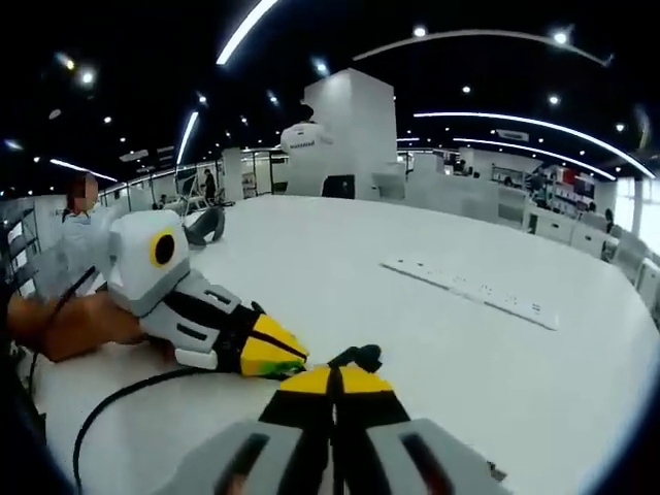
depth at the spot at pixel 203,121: 10.9 feet.
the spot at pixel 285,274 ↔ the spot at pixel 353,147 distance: 8.2 feet.
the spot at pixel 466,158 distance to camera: 15.0 feet.
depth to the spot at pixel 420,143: 16.1 feet.
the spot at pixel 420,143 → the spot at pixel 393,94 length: 9.6 feet.
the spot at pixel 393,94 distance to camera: 8.1 feet.
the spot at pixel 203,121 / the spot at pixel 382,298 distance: 17.1 feet.
